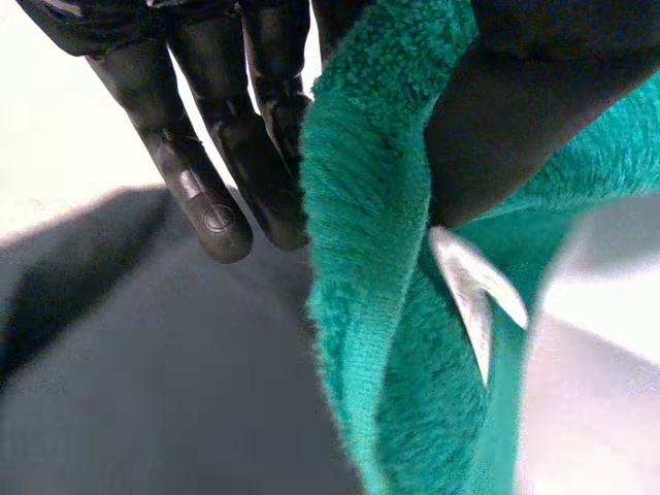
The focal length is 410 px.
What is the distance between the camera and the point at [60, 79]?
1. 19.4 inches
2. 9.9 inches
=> 1.
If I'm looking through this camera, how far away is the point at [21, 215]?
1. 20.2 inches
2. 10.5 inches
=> 1.
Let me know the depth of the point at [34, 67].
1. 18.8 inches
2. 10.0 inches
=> 1.
